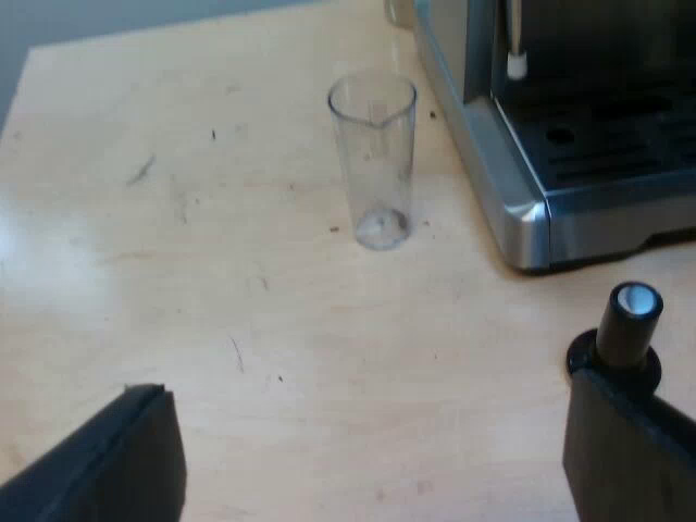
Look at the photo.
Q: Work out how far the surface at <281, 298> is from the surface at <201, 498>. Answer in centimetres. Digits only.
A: 13.7
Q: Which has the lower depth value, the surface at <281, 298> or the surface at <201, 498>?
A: surface at <201, 498>
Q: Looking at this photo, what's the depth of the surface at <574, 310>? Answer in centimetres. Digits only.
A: 40.6
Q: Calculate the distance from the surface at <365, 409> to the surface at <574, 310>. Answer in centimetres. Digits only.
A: 14.3
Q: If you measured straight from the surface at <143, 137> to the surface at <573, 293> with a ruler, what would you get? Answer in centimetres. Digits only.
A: 37.6
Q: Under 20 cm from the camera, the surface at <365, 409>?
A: No.
